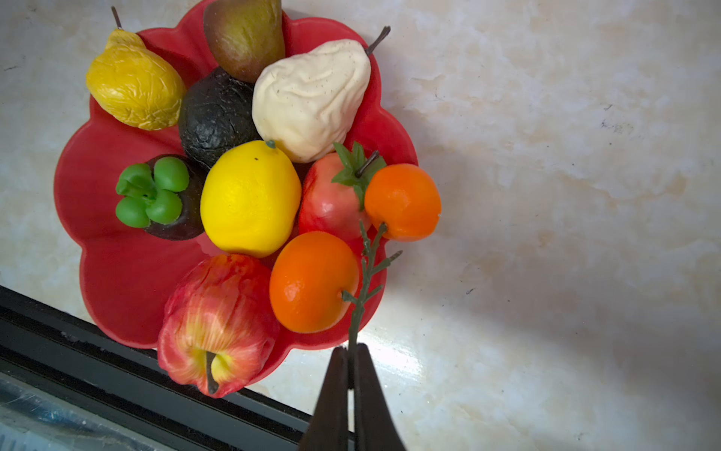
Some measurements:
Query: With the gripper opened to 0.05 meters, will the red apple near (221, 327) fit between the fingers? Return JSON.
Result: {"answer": false}
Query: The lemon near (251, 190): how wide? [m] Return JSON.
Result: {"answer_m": 0.062}
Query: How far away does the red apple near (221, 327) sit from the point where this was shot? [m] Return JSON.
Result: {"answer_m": 0.128}
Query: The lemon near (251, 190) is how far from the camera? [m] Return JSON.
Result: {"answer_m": 0.154}
